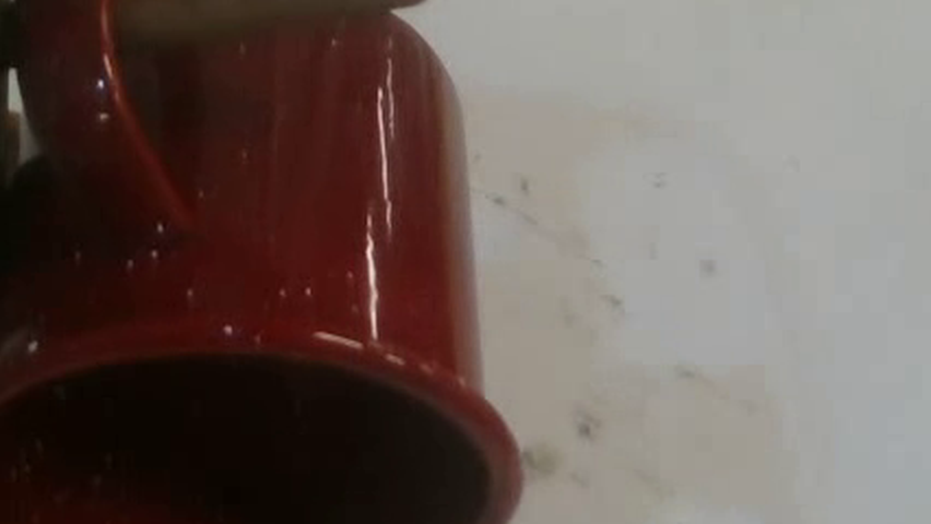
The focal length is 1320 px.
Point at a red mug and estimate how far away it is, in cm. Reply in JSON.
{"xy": [224, 415], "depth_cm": 27.5}
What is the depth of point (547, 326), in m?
0.357
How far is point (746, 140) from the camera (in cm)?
41.0
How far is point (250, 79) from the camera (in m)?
0.216
